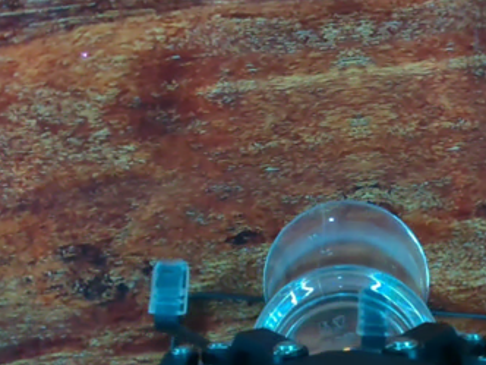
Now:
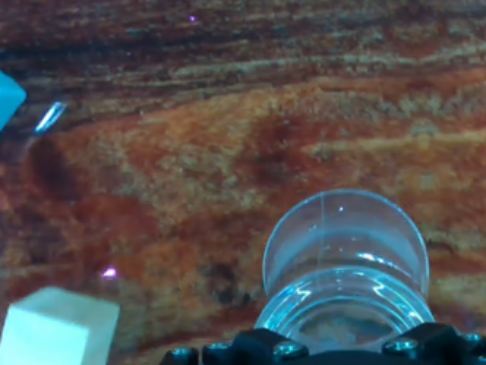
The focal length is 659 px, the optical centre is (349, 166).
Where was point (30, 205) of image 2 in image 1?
out of view
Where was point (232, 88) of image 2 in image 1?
[102, 16]
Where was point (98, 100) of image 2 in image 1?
out of view
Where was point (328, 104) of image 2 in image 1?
[230, 34]
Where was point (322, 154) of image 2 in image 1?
[224, 96]
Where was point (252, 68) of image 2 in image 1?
out of view
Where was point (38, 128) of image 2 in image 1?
out of view
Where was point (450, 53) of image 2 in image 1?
out of view
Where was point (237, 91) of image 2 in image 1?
[110, 20]
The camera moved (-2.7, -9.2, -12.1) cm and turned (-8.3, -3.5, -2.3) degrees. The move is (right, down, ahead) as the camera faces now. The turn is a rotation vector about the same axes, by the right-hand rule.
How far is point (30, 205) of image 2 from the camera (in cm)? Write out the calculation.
Match in image 1: out of view, so can't triangulate
Depth ≈ 51.4 cm
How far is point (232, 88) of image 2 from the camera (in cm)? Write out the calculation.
Match in image 1: (102, 16)
Lens distortion: small
Without the rotation = (102, 16) rotated by (8.3, 3.5, 2.3) degrees = (145, -94)
Shift in y = -94 - 88 = -182 px
Pixels from centre = -94 - 166 = -260 px
Depth = (focal length × move down - pixels from centre × move ahead) / shift = (659 × (-9.2) - (-260) × (-12.1)) / (-182) = (-6062.8 - 3146) / (-182) = -9208.8 / (-182) = 50.6 cm
